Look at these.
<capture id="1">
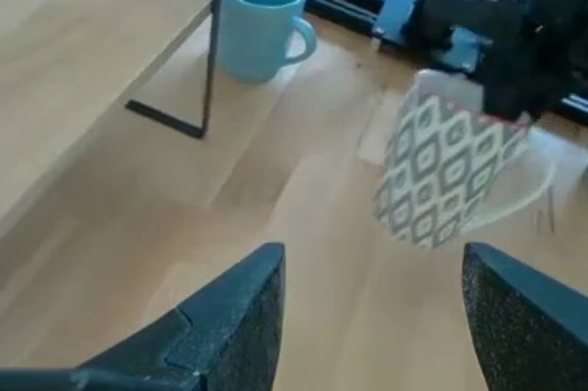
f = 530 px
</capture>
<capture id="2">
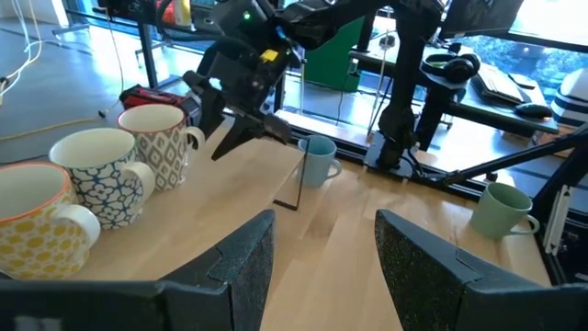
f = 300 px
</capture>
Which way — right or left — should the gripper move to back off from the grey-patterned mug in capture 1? Left.
